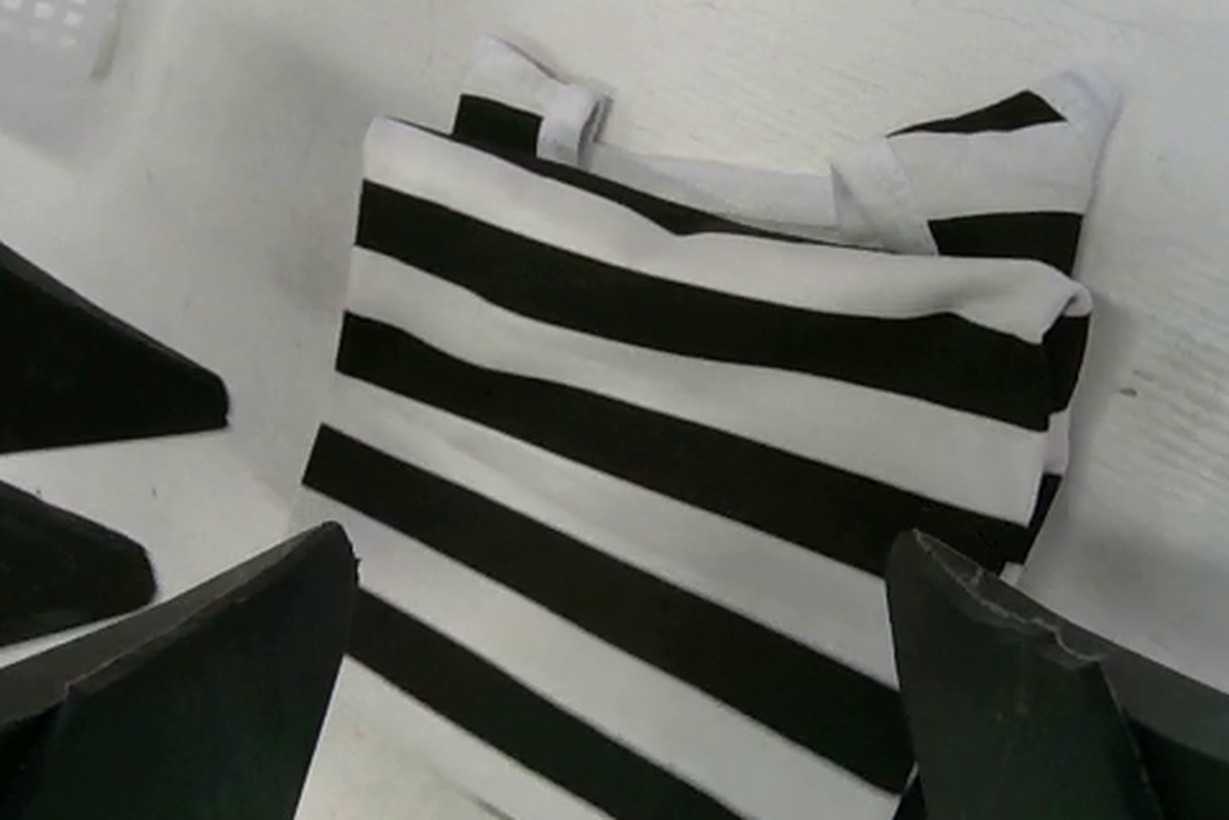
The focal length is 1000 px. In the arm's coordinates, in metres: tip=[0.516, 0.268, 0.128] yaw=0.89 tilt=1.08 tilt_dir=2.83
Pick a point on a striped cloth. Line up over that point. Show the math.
Striped cloth: pixel (650, 402)
Going straight down, the gripper lands at: (839, 547)
Offset right in the picture ≈ -0.049 m
Offset up in the picture ≈ 0.034 m
Picture right, in the arm's axes = (cos(yaw), sin(yaw)) = (cos(0.89), sin(0.89)) = (0.629, 0.777)
Picture up, in the arm's axes = (-sin(yaw), cos(yaw)) = (-0.777, 0.629)
Move = offset right × picture right + offset up × picture up = -0.049 × (0.629, 0.777) + 0.034 × (-0.777, 0.629) = (-0.057, -0.017) m
Target = tip + move = (0.516, 0.268) + (-0.057, -0.017) = (0.459, 0.251) m
Distance to move = √((-0.057)² + (-0.017)²) = 0.059 m
Already lined up (within 0.02 m)? 0.059 ≥ 0.02, so no
